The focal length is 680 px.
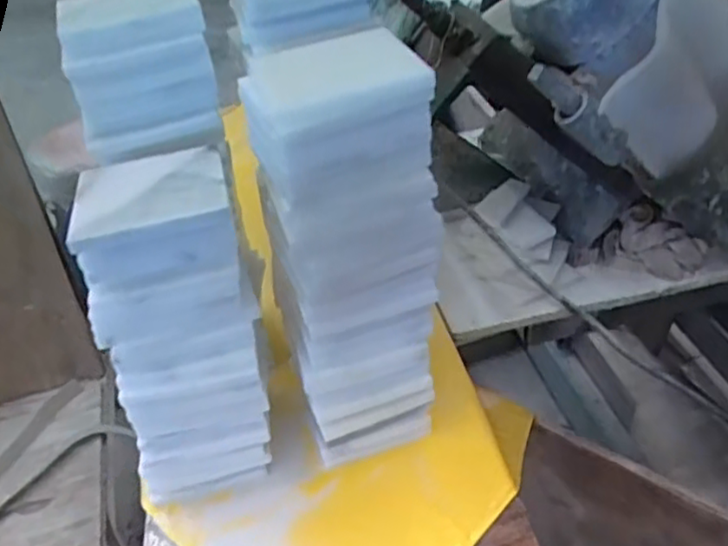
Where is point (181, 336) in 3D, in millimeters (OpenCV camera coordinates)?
(-126, 44, 468)

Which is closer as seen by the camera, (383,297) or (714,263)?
(383,297)

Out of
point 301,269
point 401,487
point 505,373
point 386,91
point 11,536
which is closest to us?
point 386,91

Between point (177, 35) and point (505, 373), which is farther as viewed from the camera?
point (505, 373)

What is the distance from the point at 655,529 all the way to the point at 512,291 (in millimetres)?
315

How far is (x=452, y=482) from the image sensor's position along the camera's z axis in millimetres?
571

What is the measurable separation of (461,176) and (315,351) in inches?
18.99

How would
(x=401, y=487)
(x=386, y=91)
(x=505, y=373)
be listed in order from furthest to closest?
(x=505, y=373) → (x=401, y=487) → (x=386, y=91)

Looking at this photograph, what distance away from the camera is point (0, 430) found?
139.9 centimetres

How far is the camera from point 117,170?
0.486 m

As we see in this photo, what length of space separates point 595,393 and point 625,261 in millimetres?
601

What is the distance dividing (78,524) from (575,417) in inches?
39.49

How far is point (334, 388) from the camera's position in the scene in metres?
0.535

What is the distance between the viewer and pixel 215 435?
0.527m

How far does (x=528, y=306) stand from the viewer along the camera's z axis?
83.2 centimetres

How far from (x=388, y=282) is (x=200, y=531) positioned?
10.24 inches

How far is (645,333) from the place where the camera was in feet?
5.359

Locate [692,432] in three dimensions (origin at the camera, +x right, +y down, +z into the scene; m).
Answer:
(0.764, 0.372, 1.577)

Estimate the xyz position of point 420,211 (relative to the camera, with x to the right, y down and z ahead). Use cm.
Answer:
(3.8, -4.2, 45.4)

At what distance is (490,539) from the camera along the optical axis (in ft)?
1.714

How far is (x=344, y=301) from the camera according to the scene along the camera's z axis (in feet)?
1.598

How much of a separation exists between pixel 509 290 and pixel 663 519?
30.9 cm

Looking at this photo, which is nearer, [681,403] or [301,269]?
[301,269]
